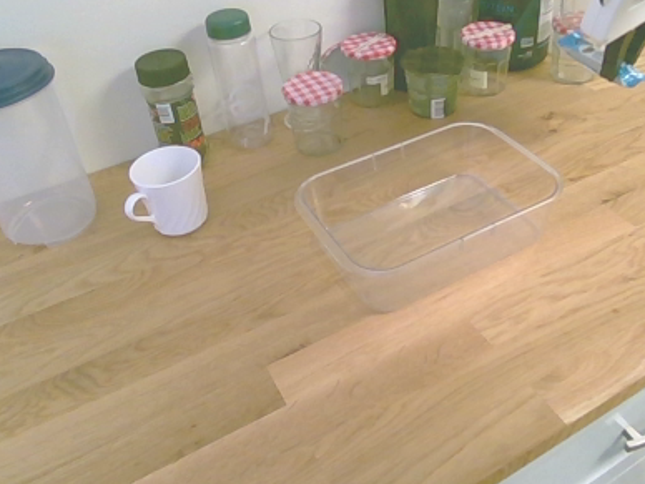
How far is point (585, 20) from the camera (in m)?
0.695
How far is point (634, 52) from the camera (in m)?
0.798
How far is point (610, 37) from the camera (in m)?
0.698
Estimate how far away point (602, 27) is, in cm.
68.2
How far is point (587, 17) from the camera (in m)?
0.691
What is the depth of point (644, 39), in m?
0.782
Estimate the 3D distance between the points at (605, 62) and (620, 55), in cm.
2.9
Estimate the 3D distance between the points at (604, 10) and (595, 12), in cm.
1.0
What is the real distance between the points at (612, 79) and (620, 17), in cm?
13.7
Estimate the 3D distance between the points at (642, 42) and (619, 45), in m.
0.044
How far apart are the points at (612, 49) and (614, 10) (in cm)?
11.8
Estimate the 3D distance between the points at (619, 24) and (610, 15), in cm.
2.7
